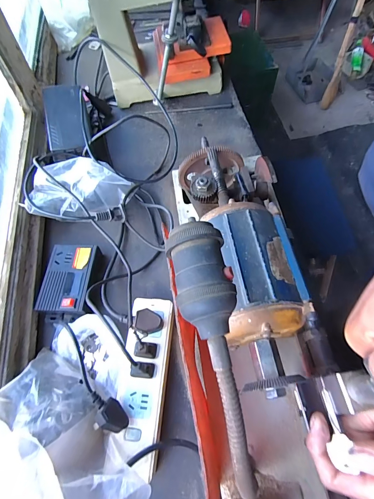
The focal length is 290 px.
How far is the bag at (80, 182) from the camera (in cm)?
45.4
